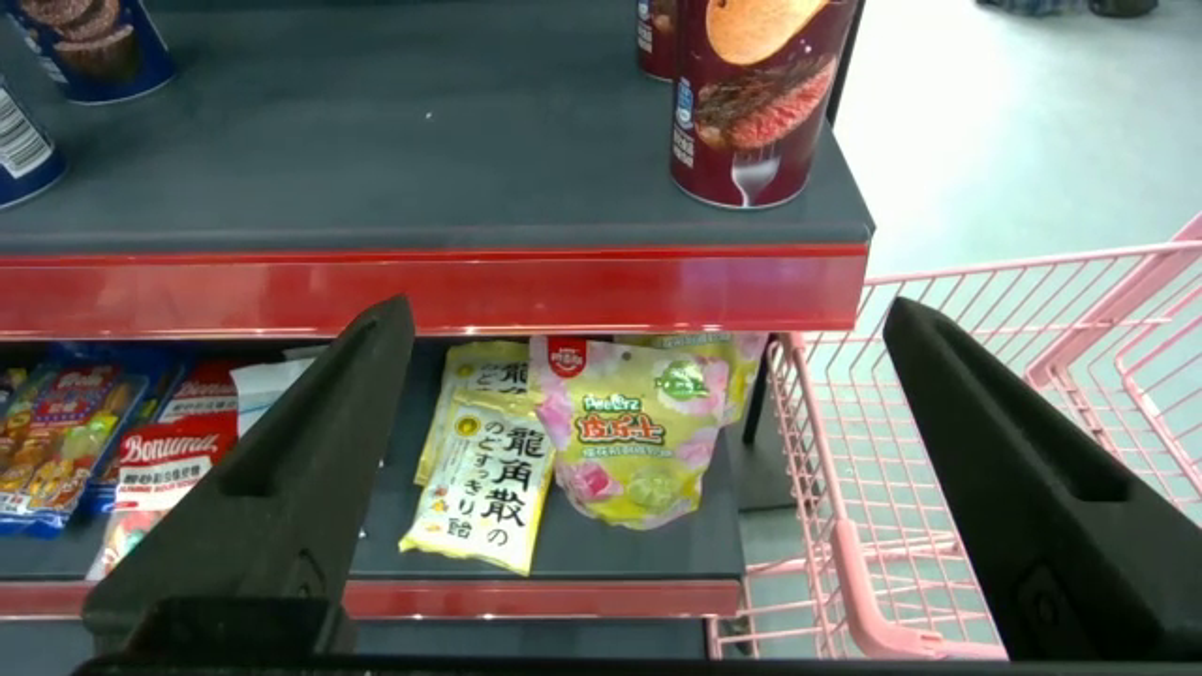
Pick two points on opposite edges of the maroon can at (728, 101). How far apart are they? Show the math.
Actual size ~ 6.1 cm
Opposite edges: (672, 100), (824, 105)
Size in pixels = sqrt((824 - 672)**2 + (105 - 100)**2) = 152 px
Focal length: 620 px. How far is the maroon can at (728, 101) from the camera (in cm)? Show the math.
Depth = focal length * actual size / size in pixels = 620 * 6.1 / 152 = 24.9 cm
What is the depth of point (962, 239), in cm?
173.6
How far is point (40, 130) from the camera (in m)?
0.32
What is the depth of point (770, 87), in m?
0.24
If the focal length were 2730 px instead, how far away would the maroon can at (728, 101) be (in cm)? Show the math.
Depth = focal length * actual size / size in pixels = 2730 * 6.1 / 152 = 109.6 cm
